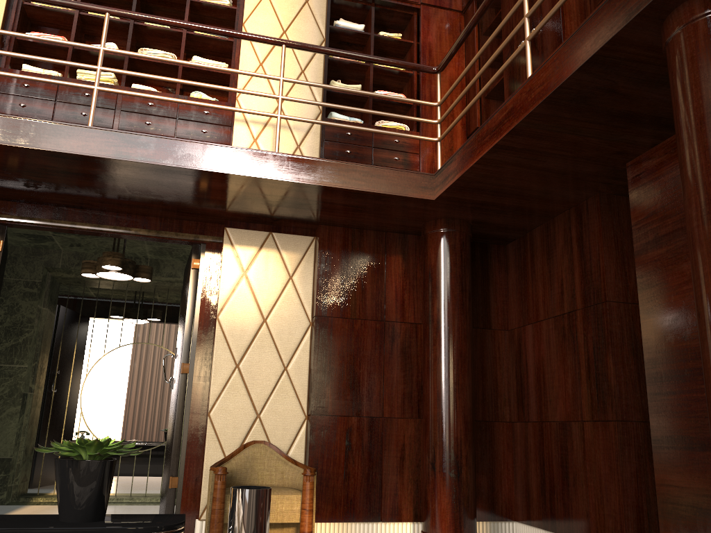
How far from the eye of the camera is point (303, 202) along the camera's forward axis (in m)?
3.67

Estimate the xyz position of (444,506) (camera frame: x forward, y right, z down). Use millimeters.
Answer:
(3443, 495, 1345)

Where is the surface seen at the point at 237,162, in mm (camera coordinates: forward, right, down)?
(3318, -634, -559)

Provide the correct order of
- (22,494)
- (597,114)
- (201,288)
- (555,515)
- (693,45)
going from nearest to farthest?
(693,45) → (597,114) → (555,515) → (201,288) → (22,494)

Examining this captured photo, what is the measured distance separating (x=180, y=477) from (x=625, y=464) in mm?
2484

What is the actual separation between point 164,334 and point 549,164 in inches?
151

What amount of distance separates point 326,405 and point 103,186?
183 centimetres

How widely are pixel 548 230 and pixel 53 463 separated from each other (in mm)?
4318

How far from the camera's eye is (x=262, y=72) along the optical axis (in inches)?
170

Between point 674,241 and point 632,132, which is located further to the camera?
point 632,132

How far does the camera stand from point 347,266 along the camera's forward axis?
13.2 feet

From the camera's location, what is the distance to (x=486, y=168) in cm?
312

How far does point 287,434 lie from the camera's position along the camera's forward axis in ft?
12.3

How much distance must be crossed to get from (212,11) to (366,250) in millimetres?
2174

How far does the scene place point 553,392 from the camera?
362 centimetres

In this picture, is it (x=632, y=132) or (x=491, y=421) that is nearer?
(x=632, y=132)

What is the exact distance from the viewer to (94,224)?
3872mm

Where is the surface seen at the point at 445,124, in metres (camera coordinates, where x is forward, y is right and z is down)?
(4.65, 0.68, -1.07)

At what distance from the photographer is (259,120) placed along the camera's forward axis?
421 cm

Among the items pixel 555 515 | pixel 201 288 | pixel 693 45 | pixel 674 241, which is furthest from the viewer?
pixel 201 288

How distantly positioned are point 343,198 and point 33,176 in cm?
172

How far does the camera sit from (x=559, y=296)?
3.65 meters

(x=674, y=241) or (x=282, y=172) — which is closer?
(x=674, y=241)
